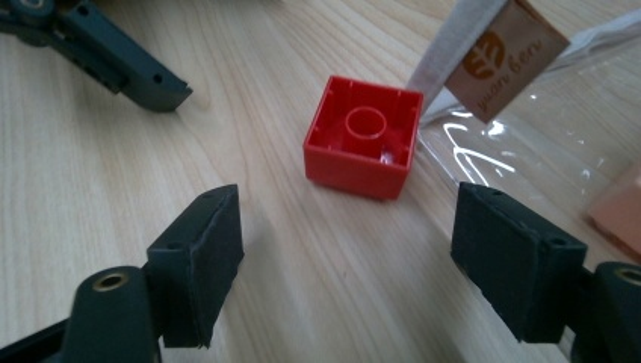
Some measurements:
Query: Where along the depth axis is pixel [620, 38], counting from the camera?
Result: Close to 151 mm.
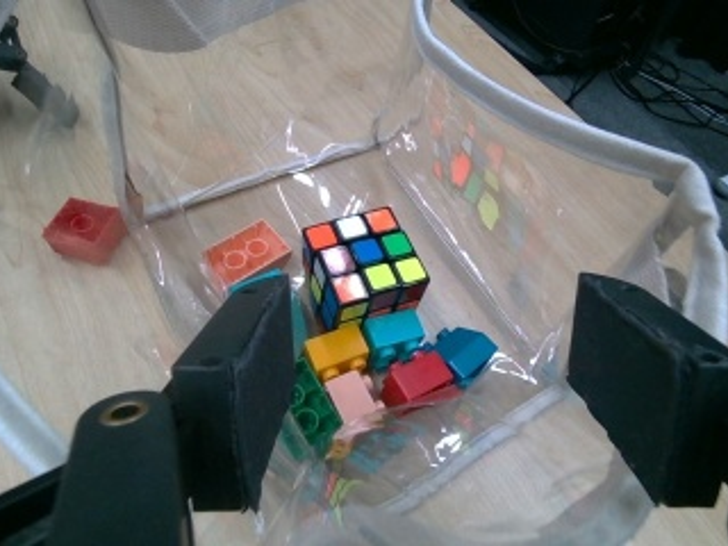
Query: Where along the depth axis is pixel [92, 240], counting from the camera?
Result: Close to 302 mm.
